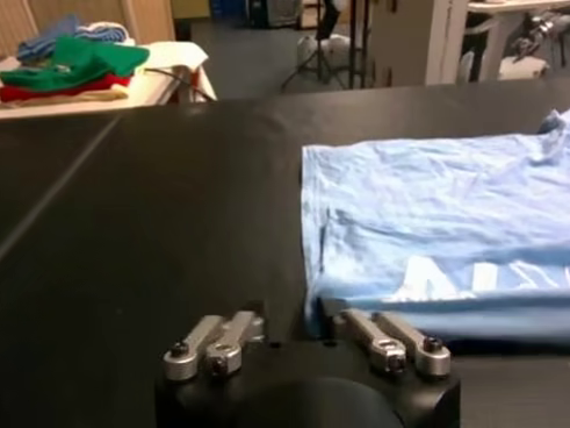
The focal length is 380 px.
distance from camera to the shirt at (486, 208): 33.5 centimetres
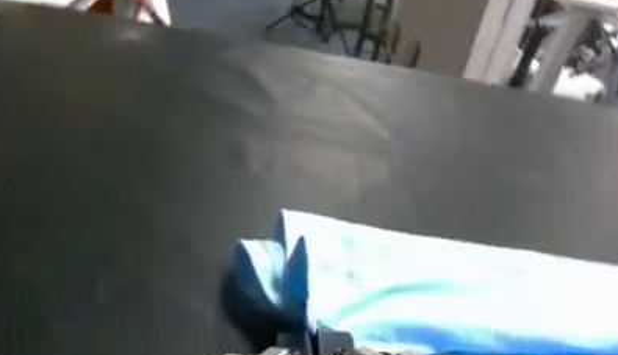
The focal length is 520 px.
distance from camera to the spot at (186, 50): 46.7 centimetres
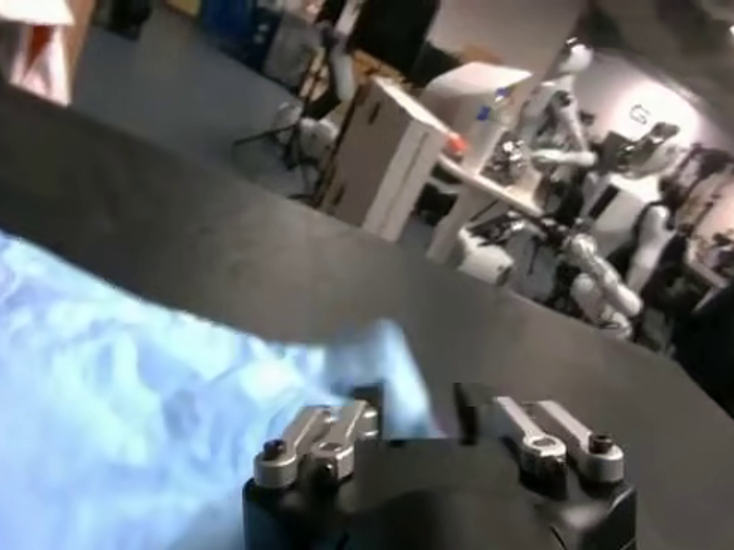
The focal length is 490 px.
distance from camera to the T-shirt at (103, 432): 23.5 centimetres
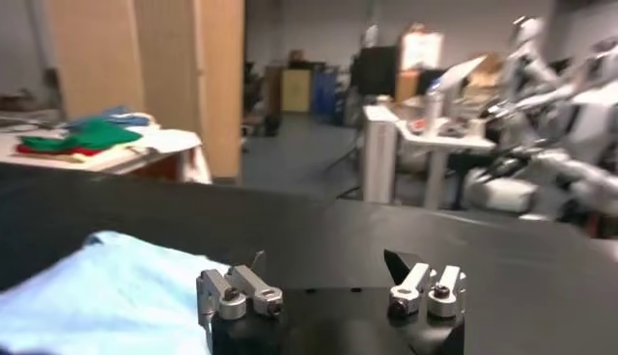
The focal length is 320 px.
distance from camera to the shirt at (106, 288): 34.9 centimetres
